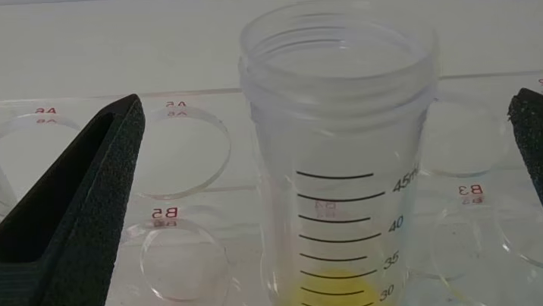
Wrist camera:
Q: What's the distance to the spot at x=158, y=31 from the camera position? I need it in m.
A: About 0.398 m from the camera.
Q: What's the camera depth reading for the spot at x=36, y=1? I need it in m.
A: Depth: 0.432 m.
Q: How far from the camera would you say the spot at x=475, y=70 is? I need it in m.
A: It's about 0.368 m away.
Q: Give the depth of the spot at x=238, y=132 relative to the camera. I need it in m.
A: The depth is 0.331 m.
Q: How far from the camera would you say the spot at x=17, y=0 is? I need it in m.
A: Maybe 0.430 m.
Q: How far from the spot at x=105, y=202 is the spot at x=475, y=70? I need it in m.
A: Somewhere around 0.339 m.
